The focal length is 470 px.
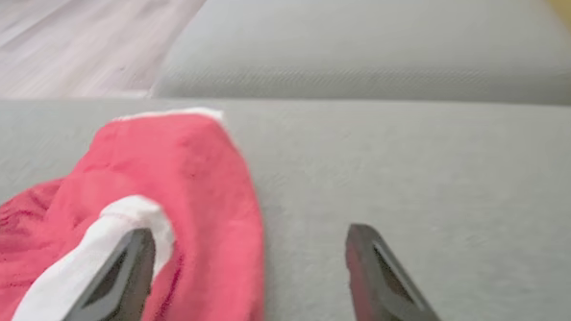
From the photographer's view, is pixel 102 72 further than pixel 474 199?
Yes

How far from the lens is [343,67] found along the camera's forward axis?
585 millimetres

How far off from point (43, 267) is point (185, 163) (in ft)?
0.304

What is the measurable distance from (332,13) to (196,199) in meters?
0.484

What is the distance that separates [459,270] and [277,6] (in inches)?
21.32

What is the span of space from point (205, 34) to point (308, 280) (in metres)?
0.500

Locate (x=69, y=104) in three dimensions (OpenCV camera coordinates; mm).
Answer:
(-217, -57, 467)

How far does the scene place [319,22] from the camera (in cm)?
65.2

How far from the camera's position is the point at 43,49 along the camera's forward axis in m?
1.680

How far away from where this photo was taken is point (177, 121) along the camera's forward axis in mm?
294

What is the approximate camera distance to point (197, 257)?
21.8 cm

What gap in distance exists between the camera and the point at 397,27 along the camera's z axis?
627 millimetres

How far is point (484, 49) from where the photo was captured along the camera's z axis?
0.586 meters

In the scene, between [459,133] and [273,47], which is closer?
[459,133]

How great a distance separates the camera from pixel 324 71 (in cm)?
58.6

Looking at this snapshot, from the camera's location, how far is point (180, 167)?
0.855 feet

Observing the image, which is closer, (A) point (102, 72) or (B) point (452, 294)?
(B) point (452, 294)

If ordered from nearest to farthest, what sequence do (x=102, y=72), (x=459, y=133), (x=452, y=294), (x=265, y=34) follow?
1. (x=452, y=294)
2. (x=459, y=133)
3. (x=265, y=34)
4. (x=102, y=72)

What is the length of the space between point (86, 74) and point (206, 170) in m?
1.359

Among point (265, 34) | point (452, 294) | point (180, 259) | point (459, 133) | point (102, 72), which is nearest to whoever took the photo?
point (180, 259)

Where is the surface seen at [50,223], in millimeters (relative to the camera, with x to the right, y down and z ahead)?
(-123, 33, 237)

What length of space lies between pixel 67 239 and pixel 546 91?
537 mm

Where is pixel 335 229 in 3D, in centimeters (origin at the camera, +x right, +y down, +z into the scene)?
(2.9, 4.1, 28.0)
